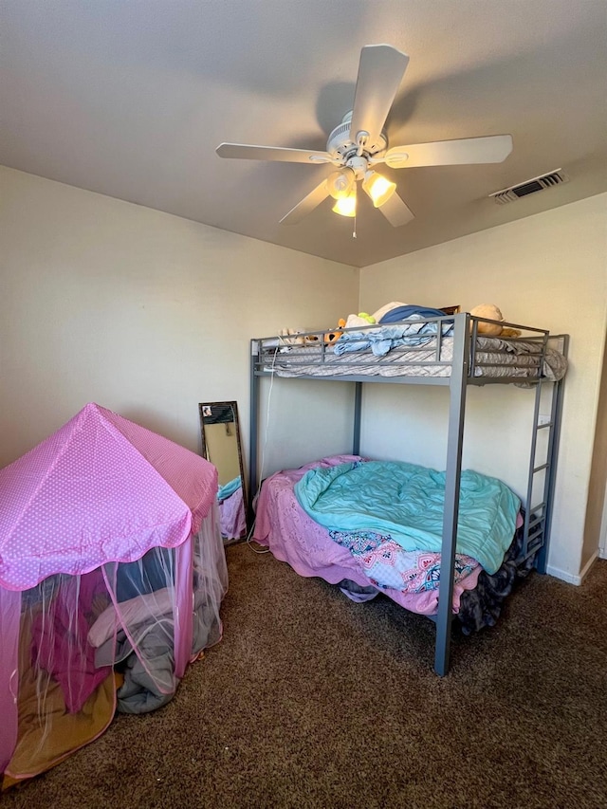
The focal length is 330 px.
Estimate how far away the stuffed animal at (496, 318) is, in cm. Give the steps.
Opposite edges: (470, 311), (520, 334)
Real size ≈ 29.1 cm
Size in pixels = √((520 - 470)² + (334 - 311)²) = 55 px
Depth = focal length × real size / size in pixels = 330 × 29.1 / 55 = 174.6 cm
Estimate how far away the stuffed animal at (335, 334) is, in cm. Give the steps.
Opposite edges: (345, 320), (325, 343)
Real size ≈ 22.5 cm
Size in pixels = √((345 - 325)² + (343 - 320)²) = 30 px
Depth = focal length × real size / size in pixels = 330 × 22.5 / 30 = 247.5 cm
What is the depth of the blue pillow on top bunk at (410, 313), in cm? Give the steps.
Opposite edges: (378, 322), (445, 312)
Real size ≈ 34.5 cm
Size in pixels = √((445 - 378)² + (322 - 312)²) = 68 px
Depth = focal length × real size / size in pixels = 330 × 34.5 / 68 = 167.4 cm
